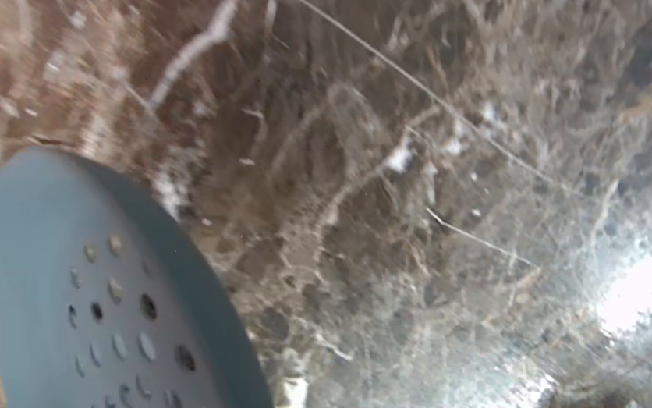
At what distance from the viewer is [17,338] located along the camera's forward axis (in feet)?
0.43

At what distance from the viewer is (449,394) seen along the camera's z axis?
0.20 m

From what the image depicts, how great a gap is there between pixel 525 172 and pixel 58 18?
0.657 ft

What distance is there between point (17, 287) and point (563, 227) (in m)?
0.17

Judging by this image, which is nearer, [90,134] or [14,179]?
[14,179]

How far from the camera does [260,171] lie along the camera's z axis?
0.20m

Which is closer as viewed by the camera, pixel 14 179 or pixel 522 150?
pixel 14 179

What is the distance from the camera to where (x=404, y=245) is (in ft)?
0.64

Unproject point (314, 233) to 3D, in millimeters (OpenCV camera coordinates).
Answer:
(-5, 10, 203)

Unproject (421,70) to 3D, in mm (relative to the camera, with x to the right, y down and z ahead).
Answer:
(33, -44, 187)

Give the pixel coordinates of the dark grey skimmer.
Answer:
[120,327]

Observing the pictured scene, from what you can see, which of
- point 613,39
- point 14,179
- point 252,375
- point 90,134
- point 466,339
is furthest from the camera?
point 90,134

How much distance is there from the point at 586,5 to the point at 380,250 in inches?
4.00

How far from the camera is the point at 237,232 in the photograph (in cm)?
21.0

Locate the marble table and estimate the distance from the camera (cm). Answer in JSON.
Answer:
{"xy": [580, 42], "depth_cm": 17.6}

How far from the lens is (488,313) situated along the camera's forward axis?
19.2 cm

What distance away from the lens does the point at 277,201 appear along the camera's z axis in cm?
20.5

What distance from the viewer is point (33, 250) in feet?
0.38

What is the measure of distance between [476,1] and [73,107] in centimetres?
17.0
